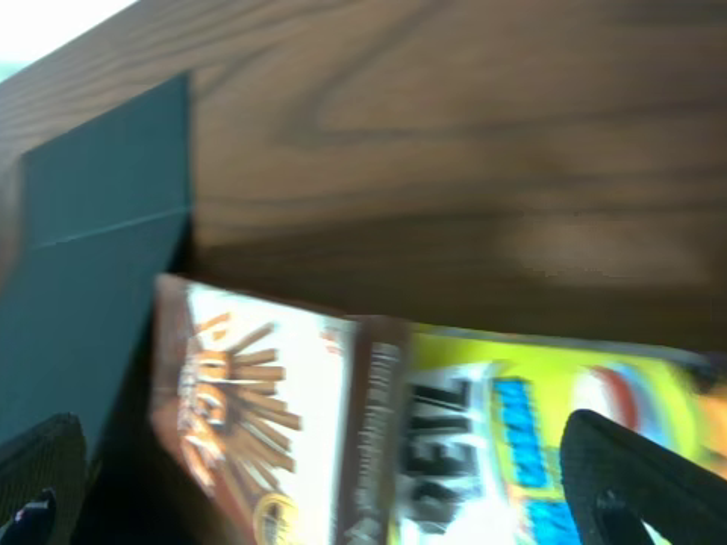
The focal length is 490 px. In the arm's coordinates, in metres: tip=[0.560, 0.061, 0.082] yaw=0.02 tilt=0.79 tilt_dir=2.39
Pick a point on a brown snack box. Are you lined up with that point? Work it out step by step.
Brown snack box: pixel (280, 380)
Where the gripper would land if it went straight down: (440, 406)
Error right in the picture ≈ -0.045 m
Error up in the picture ≈ 0.006 m
Picture right, in the arm's axes = (cos(yaw), sin(yaw)) = (cos(0.02), sin(0.02)) = (1.000, 0.020)
Picture up, in the arm's axes = (-sin(yaw), cos(yaw)) = (-0.020, 1.000)
Move = error right × picture right + error up × picture up = -0.045 × (1.000, 0.020) + 0.006 × (-0.020, 1.000) = (-0.045, 0.005) m
Goal = tip + move = (0.560, 0.061) + (-0.045, 0.005) = (0.515, 0.066) m
Length of the move = √((-0.045)² + 0.005²) = 0.045 m
Lined up (within 0.02 m)? 0.045 ≥ 0.02, so no
